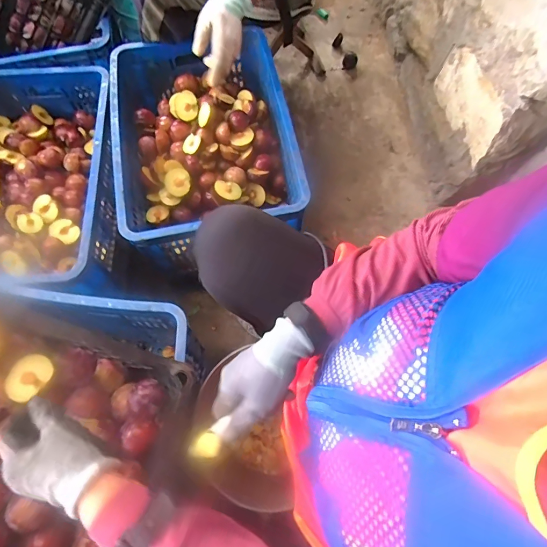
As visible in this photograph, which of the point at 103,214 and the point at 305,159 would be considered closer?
the point at 103,214

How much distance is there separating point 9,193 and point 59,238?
184 mm

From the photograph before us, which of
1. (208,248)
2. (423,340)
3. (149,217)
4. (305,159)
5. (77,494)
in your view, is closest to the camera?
(423,340)

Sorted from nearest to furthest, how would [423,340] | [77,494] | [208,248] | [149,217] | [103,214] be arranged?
[423,340]
[77,494]
[208,248]
[103,214]
[149,217]

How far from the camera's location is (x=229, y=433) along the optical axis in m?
0.380

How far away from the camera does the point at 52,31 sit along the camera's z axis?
0.943 m

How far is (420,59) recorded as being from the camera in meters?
1.020

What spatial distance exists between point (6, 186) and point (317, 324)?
2.764ft

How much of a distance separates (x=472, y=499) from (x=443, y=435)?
38 millimetres

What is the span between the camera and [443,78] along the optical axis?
94.6cm

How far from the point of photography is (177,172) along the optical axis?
2.600ft

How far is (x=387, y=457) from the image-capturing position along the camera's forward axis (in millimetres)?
257

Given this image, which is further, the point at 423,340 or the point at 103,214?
the point at 103,214

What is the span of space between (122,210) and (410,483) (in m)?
0.643

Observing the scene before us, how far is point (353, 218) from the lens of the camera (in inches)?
41.18

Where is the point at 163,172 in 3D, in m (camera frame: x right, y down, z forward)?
(-0.255, -0.234, 0.823)

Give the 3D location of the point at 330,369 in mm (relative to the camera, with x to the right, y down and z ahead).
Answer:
(57, 95, 353)

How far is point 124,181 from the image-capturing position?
0.720 metres

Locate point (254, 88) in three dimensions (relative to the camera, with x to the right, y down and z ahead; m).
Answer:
(-0.055, -0.554, 1.068)

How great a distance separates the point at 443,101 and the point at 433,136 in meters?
0.087

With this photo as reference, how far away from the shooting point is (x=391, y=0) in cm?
131.8

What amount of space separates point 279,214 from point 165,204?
0.317 metres

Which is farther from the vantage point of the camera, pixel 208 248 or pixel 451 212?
pixel 208 248
